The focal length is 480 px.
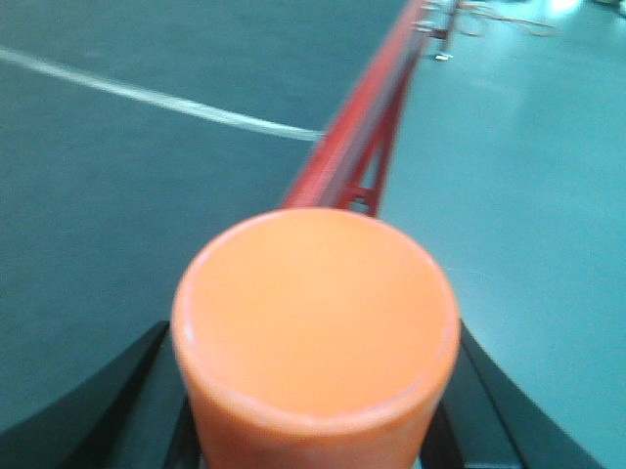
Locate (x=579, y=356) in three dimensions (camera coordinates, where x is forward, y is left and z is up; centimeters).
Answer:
(126.9, -72.4, -37.1)

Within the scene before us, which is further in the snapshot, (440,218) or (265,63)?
(440,218)

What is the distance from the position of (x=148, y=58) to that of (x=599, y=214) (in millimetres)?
1544

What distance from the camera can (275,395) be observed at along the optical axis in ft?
0.233

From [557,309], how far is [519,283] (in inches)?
4.55

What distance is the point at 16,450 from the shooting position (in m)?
0.065

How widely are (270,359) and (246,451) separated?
13mm

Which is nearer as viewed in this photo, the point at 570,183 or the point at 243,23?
the point at 243,23

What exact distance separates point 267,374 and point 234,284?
0.019m

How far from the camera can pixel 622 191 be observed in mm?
1750

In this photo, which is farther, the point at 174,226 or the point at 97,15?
the point at 97,15

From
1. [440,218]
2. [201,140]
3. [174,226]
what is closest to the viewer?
[174,226]

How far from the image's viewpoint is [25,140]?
65.0cm

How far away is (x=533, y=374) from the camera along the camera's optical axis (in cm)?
122.3

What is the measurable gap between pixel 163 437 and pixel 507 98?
2.403 meters

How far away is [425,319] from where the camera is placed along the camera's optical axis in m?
0.082

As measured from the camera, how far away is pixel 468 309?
1.367 metres

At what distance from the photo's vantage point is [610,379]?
1.222 m

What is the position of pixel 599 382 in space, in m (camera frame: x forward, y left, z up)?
(1.217, -0.744, -0.422)

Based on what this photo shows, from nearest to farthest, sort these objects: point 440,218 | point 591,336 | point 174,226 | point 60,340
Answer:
point 60,340 < point 174,226 < point 591,336 < point 440,218

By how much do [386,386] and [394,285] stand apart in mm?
21

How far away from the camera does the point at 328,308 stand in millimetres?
84

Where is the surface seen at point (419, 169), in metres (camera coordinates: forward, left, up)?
(1.812, -0.442, 0.164)
